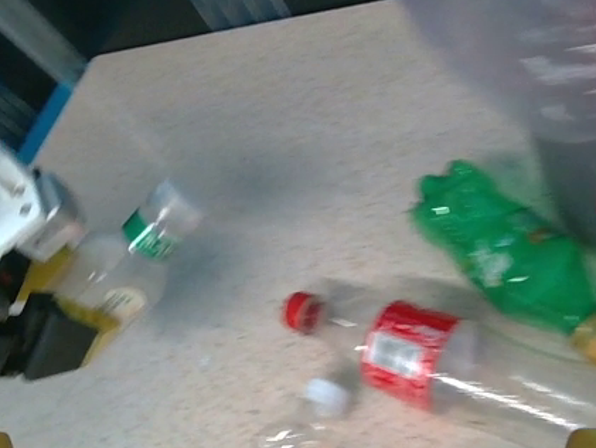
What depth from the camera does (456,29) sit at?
19.9 centimetres

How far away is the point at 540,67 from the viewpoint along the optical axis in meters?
0.176

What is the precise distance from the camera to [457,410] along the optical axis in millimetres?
315

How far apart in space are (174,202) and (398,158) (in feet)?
0.677

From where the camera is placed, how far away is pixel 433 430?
352 mm

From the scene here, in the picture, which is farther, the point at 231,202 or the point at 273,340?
the point at 231,202

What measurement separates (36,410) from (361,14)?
531 mm

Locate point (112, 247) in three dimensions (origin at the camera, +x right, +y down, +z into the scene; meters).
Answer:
(-0.127, 0.016, 0.376)

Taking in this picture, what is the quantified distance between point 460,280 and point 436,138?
0.136m

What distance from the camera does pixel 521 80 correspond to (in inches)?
7.22

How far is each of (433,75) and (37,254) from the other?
0.368m

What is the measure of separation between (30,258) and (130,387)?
0.610ft

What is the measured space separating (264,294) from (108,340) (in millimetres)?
140

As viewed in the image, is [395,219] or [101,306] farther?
[395,219]

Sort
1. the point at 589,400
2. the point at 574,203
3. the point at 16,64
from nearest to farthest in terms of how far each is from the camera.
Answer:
the point at 589,400
the point at 574,203
the point at 16,64

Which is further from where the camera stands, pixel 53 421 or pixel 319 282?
pixel 53 421

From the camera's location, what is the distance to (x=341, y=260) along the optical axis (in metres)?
0.456

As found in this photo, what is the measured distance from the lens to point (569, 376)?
12.31 inches

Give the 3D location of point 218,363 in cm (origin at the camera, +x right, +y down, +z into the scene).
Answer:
(-6.7, 11.7, 45.9)

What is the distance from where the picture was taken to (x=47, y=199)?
0.329 m

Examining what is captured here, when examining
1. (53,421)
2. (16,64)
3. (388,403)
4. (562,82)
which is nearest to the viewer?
(562,82)

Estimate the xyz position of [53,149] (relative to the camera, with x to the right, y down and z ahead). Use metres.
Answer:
(-0.353, -0.107, 0.790)

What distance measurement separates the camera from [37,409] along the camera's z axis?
530 millimetres
